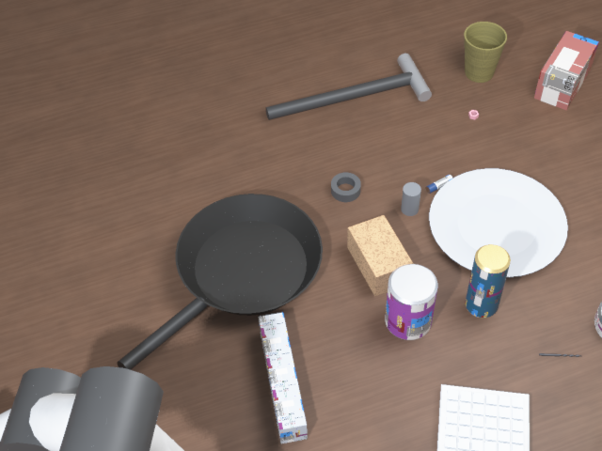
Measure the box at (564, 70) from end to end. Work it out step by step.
Physical span: about 14.3 cm
Edge pixels: (546, 103), (584, 38)
Span in pixels = sqrt((584 - 546)^2 + (103 - 38)^2) = 75 px
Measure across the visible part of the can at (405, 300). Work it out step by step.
Physical span: about 7.3 cm
Edge pixels: (386, 299), (435, 304)
Span in pixels = sqrt((435 - 386)^2 + (304 - 299)^2) = 49 px
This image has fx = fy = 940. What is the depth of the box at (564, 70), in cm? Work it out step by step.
Distance from the camera = focal length * physical span / span in pixels = 940 * 14.3 / 75 = 179.2 cm
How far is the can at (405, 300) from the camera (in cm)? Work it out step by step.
Distance from the camera = focal length * physical span / span in pixels = 940 * 7.3 / 49 = 140.0 cm
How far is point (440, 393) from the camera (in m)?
1.406
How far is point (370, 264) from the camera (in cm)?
149.3
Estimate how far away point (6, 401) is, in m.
1.425
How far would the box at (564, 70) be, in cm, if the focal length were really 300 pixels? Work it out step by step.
Distance from the camera = focal length * physical span / span in pixels = 300 * 14.3 / 75 = 57.2 cm
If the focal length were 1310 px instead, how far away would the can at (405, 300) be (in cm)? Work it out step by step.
Distance from the camera = focal length * physical span / span in pixels = 1310 * 7.3 / 49 = 195.2 cm
